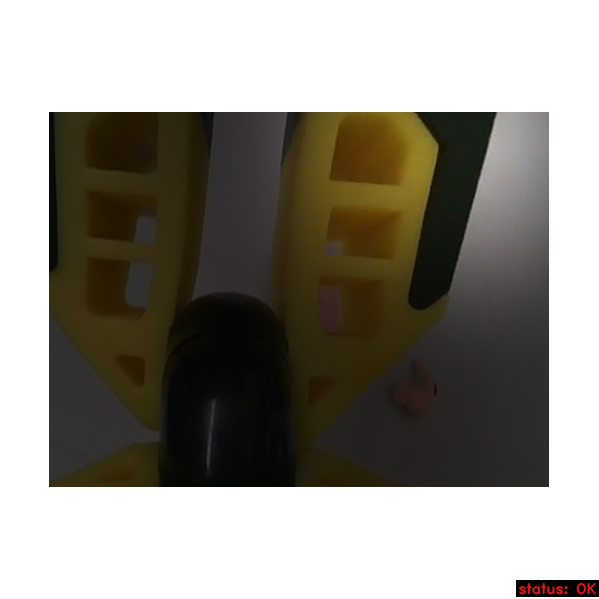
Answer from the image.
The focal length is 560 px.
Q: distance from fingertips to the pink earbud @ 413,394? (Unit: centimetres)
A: ~22 centimetres
